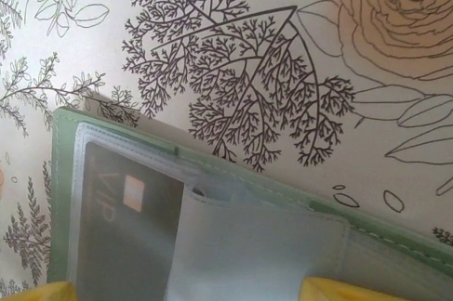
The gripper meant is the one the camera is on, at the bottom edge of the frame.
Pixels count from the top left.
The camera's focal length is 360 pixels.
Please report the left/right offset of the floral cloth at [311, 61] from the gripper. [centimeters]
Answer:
3.0 right
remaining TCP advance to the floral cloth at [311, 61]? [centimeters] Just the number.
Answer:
2.2
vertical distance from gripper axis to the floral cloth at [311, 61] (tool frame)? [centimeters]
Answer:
5.5 up
